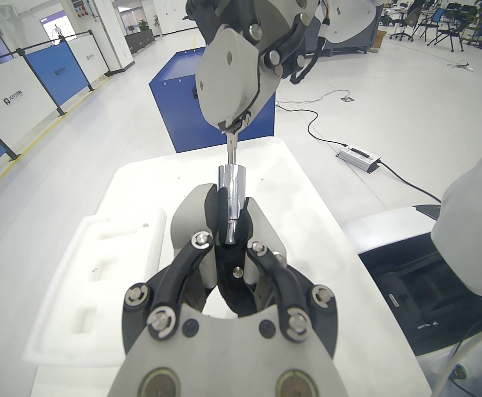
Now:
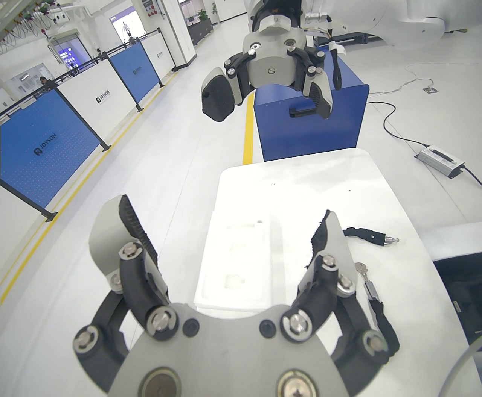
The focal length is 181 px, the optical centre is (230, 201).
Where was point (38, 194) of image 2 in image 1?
out of view
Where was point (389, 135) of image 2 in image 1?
[313, 137]
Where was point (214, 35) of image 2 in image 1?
[155, 46]
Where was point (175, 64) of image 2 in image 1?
[109, 69]
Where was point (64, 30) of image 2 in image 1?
out of view
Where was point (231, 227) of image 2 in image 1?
[105, 236]
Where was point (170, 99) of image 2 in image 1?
[100, 102]
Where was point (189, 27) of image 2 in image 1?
[128, 35]
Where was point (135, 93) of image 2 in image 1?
[57, 95]
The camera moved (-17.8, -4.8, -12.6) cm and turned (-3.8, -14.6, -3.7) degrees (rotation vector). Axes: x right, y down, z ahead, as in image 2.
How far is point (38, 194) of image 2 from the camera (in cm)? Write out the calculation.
Same point in image 1: out of view, so can't triangulate
Depth ≈ 202.7 cm
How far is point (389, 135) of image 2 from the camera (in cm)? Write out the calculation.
Same point in image 1: (313, 137)
Lens distortion: too large to triangulate
Depth ≈ 149.2 cm
